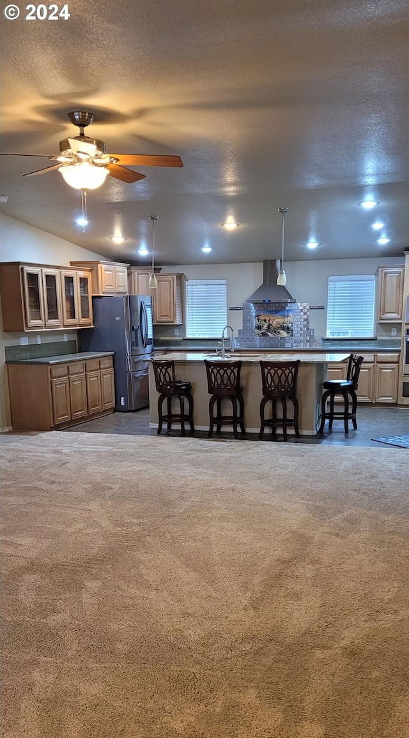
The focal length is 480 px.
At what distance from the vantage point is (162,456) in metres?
4.58

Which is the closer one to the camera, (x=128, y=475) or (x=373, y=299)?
(x=128, y=475)

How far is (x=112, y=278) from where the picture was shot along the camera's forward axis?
24.3 ft

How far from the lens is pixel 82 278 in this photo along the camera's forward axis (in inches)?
270

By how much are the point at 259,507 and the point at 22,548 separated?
1.54 m

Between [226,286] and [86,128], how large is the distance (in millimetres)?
4940

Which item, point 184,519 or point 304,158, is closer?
point 184,519

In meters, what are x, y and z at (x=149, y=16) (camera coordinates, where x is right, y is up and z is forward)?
(-0.24, 1.50, 2.05)

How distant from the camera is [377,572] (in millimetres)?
2504

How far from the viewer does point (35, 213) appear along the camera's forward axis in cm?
565

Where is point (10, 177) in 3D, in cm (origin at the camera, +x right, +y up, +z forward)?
(-179, 177, 446)

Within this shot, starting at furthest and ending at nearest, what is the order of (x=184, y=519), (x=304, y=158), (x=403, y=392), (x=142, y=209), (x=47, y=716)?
(x=403, y=392)
(x=142, y=209)
(x=304, y=158)
(x=184, y=519)
(x=47, y=716)

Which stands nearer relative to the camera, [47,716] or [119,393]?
[47,716]

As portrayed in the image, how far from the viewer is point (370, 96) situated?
9.39ft

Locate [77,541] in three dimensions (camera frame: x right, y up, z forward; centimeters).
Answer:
(-76, -103, 289)

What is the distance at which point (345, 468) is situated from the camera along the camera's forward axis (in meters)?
4.16

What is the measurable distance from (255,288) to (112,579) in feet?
20.2

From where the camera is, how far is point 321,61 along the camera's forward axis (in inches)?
95.7

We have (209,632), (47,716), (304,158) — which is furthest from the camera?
(304,158)

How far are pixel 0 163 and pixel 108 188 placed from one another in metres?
1.03

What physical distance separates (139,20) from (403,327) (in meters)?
5.71

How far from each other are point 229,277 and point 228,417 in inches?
129

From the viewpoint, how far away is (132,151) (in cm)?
377
